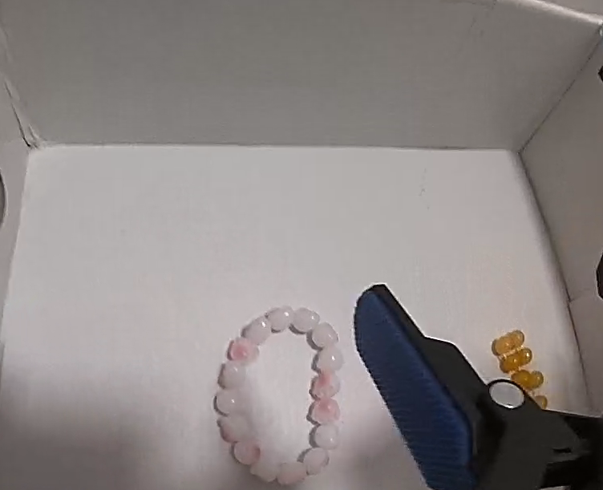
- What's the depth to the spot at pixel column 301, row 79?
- 9.2 in.
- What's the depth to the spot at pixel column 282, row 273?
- 9.7 in.
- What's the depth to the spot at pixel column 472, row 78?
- 10.0 in.
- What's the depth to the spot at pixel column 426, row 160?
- 11.9 in.
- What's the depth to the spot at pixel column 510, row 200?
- 12.1 in.
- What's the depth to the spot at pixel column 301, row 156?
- 11.0 in.
